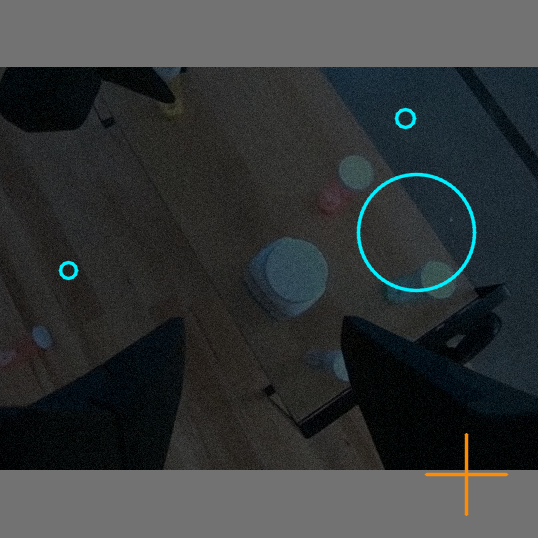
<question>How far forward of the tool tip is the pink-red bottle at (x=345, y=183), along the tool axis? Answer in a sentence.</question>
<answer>The fingertips would draw level with the pink-red bottle at (x=345, y=183) after a forward move of 17.2 cm.</answer>
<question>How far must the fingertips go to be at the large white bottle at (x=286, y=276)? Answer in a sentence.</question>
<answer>The gap between the jaw tips and the large white bottle at (x=286, y=276) is about 11.2 cm.</answer>
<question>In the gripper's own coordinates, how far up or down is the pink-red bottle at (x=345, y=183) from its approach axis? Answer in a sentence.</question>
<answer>The gripper's vertical error to the pink-red bottle at (x=345, y=183), expressed in its own frame, is 2.2 cm up.</answer>
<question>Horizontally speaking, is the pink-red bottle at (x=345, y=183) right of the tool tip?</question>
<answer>Yep.</answer>
